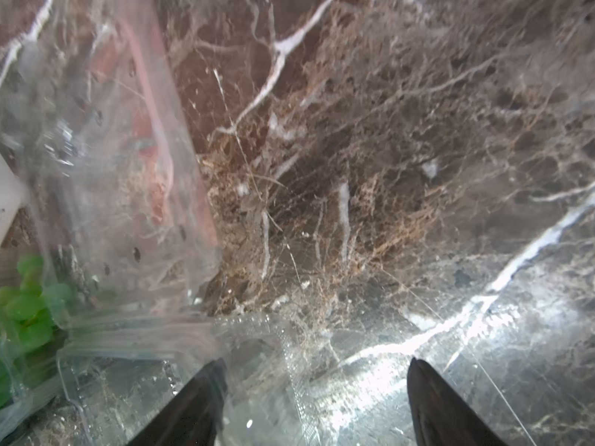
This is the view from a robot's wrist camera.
Between point (472, 183) and point (115, 409), the object deeper in the scene is point (115, 409).
Seen from the camera, point (554, 251) lies at a depth of 10.7 cm.
Point (153, 180) appears at a camera distance of 19.3 cm.
Comparing how far point (55, 249) and point (232, 238) are from the camera, the farther is point (55, 249).
As far as I can tell, point (71, 374) is 25.8 cm from the camera.
